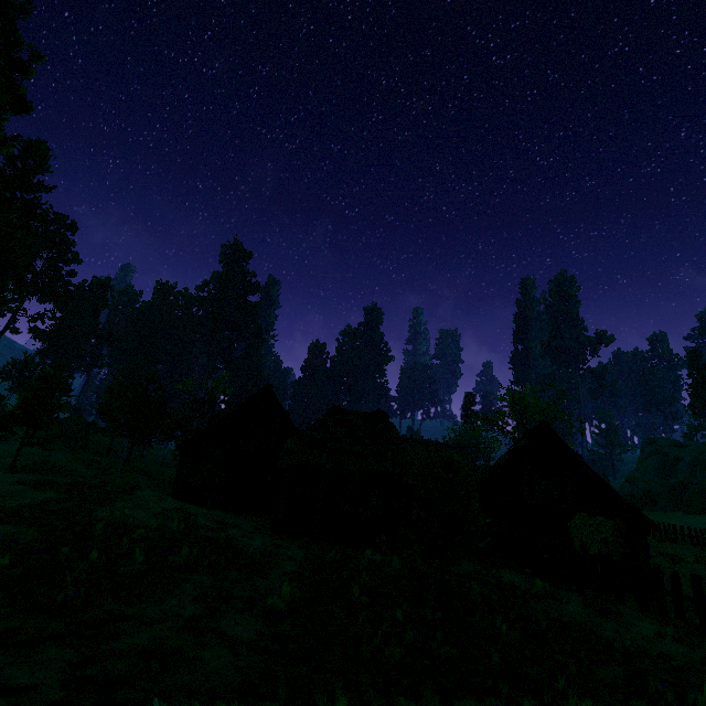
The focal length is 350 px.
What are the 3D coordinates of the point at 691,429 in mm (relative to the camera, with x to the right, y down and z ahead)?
(67765, 15366, 70750)

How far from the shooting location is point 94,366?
71.2 m

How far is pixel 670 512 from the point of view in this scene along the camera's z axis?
4781cm

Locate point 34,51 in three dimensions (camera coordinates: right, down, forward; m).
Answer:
(-23.47, -22.25, 26.03)

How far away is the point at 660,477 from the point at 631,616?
66686 millimetres

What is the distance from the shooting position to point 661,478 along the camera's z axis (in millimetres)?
58438

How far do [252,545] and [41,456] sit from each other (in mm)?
27218

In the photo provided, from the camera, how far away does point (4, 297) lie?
43.3m

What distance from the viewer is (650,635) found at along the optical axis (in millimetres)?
8484

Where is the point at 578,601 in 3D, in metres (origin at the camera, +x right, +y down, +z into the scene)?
(6.72, 7.41, 10.52)

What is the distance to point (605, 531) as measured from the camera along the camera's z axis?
1756cm

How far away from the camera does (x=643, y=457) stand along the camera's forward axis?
213 feet

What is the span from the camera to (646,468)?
199 ft

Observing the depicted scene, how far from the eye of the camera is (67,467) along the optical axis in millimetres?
25922

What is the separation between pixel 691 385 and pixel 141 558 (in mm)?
86066

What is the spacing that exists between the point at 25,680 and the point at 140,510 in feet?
34.0
